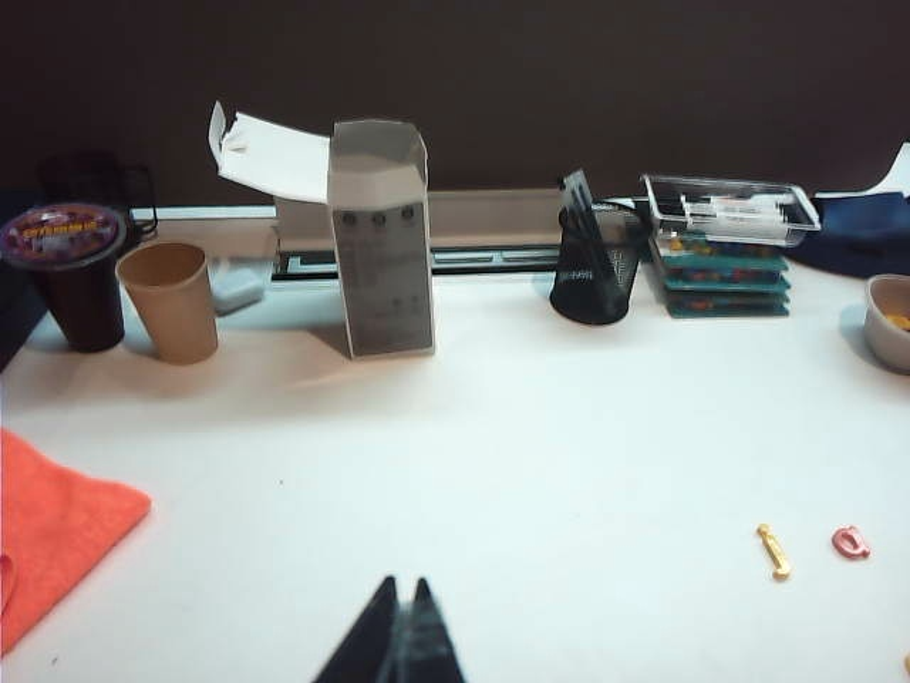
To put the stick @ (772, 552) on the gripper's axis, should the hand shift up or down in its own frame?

To aim directly at the stick @ (772, 552), the end effector must shift, in its own frame, down.

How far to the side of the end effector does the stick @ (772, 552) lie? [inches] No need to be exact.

For the stick @ (772, 552): 9 inches to the right.

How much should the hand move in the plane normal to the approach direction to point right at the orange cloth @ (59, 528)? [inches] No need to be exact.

To line the gripper up with the orange cloth @ (59, 528) in its own frame, it should move 11 inches to the left and 10 inches down.

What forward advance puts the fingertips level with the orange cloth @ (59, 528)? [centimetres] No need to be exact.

Something like 25 centimetres.

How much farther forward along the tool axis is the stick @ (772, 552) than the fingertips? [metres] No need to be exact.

Approximately 0.27 metres.

